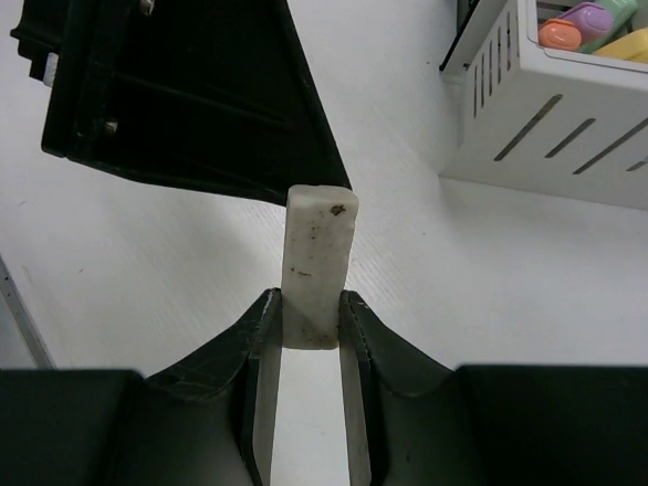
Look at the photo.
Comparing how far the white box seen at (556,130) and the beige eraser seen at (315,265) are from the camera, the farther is the white box.
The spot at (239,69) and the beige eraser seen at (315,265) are 2.5 inches apart.
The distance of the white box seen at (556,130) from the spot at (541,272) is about 4.3 inches.
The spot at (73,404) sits 1.3 inches from the camera.
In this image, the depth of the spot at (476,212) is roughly 13.8 inches.
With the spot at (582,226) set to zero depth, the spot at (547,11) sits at -2.1 inches.
